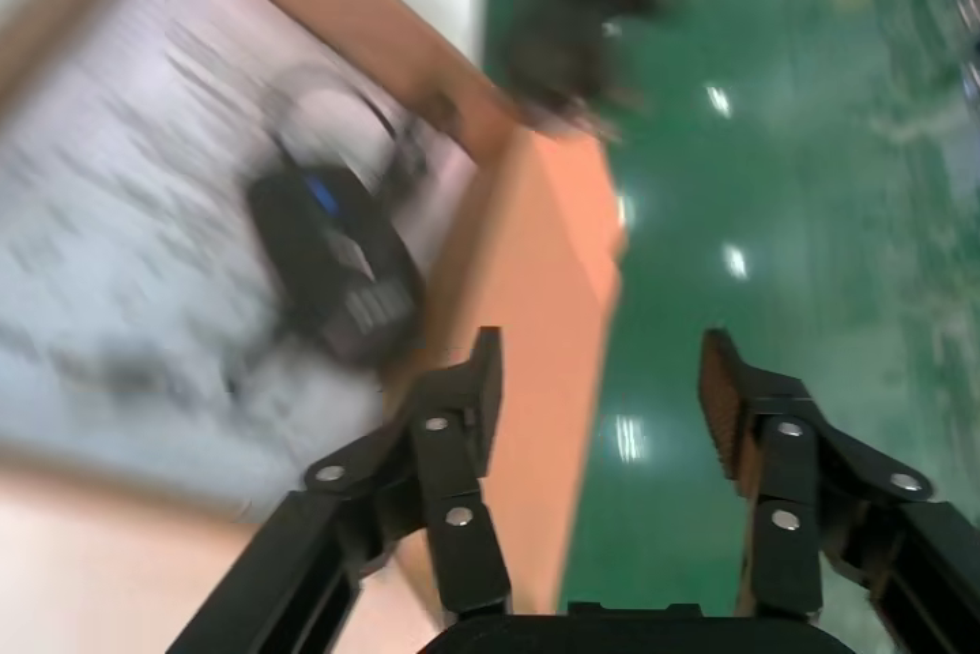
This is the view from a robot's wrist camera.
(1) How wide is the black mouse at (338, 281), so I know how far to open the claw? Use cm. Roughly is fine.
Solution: Approx. 6 centimeters
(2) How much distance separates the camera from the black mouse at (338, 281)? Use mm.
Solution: Approx. 259 millimeters
